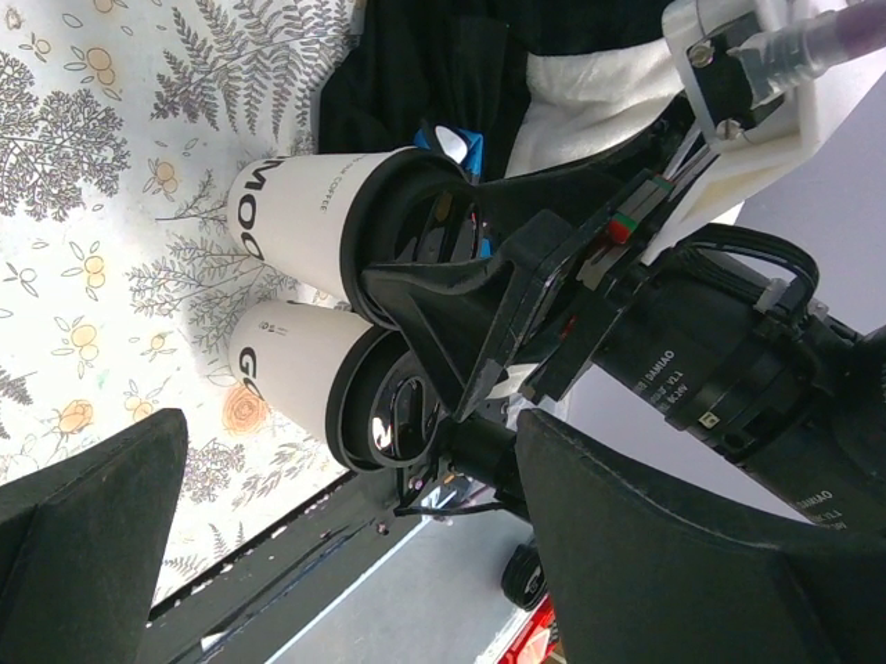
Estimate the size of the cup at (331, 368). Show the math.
True size ≈ 13.3 cm
Endpoints: (254, 306), (426, 444)
Size in the image = √((426 − 254)² + (444 − 306)²) = 221 px
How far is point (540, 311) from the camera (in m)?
0.177
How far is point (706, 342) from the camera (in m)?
0.184
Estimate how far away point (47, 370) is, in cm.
29.4
